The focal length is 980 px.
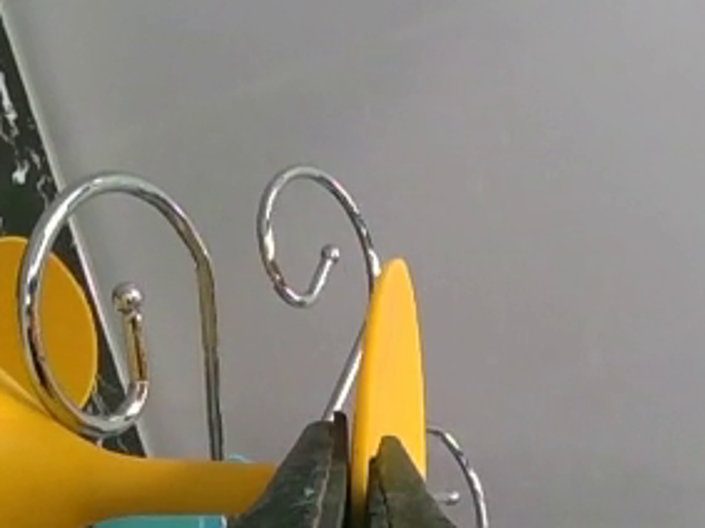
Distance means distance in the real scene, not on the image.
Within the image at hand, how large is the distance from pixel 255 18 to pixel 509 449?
0.360 meters

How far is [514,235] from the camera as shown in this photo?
0.665 m

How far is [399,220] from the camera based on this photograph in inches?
27.39

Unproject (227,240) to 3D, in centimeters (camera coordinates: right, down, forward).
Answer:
(-9.4, -1.7, 74.9)

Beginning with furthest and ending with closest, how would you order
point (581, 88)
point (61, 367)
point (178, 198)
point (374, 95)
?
point (178, 198) → point (374, 95) → point (581, 88) → point (61, 367)

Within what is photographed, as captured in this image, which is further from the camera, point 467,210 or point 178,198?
point 178,198

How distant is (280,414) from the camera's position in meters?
0.750

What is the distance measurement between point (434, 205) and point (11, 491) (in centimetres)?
54.5

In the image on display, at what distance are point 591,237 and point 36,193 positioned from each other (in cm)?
39.2

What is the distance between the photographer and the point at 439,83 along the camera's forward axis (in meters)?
0.673

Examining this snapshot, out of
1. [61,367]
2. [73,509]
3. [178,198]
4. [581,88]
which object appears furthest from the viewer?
[178,198]

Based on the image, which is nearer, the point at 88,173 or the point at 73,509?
the point at 73,509

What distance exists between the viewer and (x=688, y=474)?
2.094 ft

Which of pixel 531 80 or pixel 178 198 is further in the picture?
pixel 178 198

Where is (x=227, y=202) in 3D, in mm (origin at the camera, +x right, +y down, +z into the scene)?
(-94, -45, 746)

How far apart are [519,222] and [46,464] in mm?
531

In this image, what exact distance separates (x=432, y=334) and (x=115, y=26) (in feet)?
1.118

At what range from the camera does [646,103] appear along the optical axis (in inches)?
24.48

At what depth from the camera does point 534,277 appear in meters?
0.663

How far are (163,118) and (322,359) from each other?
22.2cm

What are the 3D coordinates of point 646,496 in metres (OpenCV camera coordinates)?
(0.200, 0.158, 0.652)

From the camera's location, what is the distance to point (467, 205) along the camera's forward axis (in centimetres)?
67.6

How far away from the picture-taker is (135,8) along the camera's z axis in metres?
0.757
